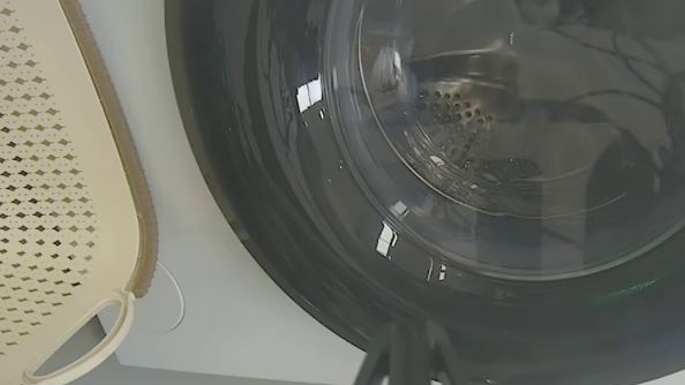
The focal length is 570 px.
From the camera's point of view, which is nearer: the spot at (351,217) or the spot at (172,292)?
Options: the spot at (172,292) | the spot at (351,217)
the spot at (351,217)
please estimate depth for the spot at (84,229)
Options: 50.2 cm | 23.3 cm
50.2 cm
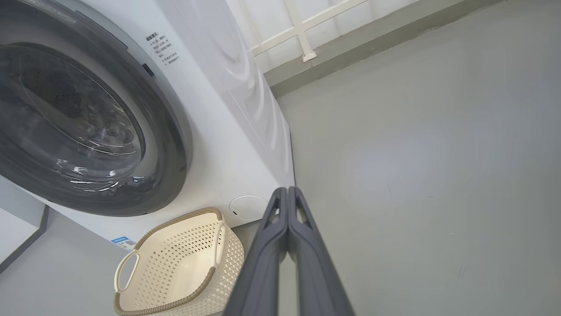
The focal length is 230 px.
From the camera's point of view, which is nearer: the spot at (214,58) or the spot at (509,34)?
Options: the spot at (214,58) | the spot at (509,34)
the spot at (214,58)
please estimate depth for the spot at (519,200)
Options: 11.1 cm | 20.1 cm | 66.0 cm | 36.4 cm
36.4 cm
